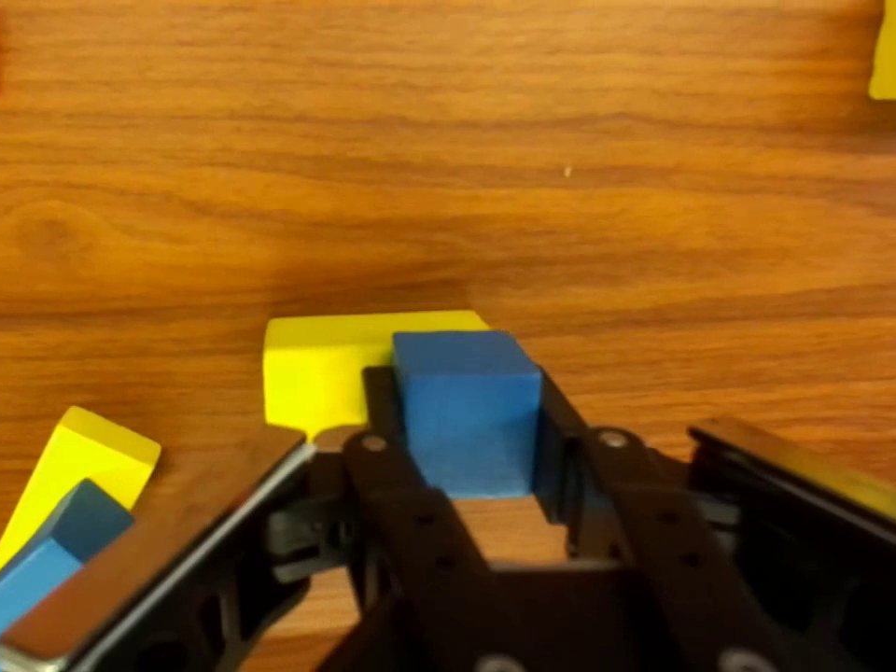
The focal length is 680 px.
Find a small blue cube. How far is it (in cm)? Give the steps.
Location: (469, 420)
Opposite edges: (468, 331), (468, 498)
Size in pixels = 498 - 331 = 167 px
Actual size ~ 3.8 cm
Depth = focal length * actual size / size in pixels = 680 * 3.8 / 167 = 15.5 cm
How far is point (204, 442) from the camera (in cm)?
20.6
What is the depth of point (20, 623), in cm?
8.3
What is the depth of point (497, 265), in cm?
19.3
